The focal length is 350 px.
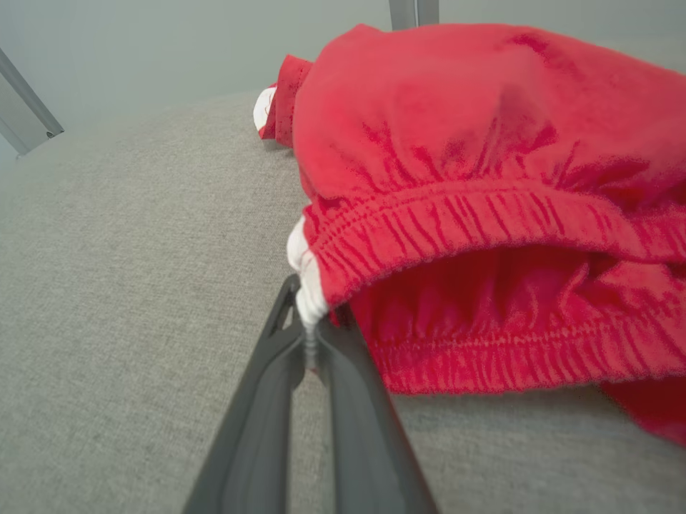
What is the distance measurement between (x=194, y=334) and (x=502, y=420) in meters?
0.13

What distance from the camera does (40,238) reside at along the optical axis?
26.7cm

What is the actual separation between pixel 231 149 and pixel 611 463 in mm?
285

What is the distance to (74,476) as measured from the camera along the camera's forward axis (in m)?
0.13

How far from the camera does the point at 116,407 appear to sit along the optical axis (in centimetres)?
14.4

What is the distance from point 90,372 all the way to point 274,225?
0.12 meters

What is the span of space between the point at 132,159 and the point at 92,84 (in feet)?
2.28

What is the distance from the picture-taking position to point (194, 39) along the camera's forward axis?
649 millimetres

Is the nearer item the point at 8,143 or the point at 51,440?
the point at 51,440

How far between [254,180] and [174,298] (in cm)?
10.1

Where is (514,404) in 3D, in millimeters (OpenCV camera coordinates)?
(53, 46, 116)

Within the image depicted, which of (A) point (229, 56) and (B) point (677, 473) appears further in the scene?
(A) point (229, 56)

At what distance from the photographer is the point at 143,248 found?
8.46 inches

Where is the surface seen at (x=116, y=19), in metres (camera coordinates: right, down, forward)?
(-0.461, -0.488, 0.648)

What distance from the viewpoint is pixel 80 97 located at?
82.1cm

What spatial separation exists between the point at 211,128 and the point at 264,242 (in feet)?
0.66

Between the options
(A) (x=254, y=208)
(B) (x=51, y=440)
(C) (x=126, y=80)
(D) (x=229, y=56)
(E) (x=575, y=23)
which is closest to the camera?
(B) (x=51, y=440)

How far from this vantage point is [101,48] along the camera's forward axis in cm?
70.4

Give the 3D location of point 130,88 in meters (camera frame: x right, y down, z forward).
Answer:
(-0.503, -0.403, 0.768)

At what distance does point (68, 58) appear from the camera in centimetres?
74.3

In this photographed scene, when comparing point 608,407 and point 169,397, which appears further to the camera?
point 169,397

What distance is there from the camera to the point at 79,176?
0.34 meters

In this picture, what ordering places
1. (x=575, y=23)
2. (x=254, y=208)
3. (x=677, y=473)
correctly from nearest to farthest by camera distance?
(x=677, y=473), (x=254, y=208), (x=575, y=23)
